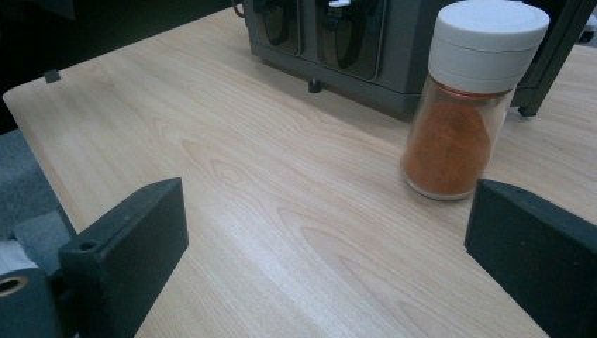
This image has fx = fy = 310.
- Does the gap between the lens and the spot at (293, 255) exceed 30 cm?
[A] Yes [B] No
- [B] No
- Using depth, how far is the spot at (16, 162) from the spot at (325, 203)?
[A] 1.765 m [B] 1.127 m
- [A] 1.765 m
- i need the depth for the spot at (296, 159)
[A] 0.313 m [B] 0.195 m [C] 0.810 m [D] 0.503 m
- [A] 0.313 m
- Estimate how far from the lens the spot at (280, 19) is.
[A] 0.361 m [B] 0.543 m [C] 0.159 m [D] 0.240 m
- [A] 0.361 m
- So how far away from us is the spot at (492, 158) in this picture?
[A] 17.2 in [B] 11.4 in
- [B] 11.4 in
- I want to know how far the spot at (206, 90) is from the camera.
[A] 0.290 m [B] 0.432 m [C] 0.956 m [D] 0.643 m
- [B] 0.432 m
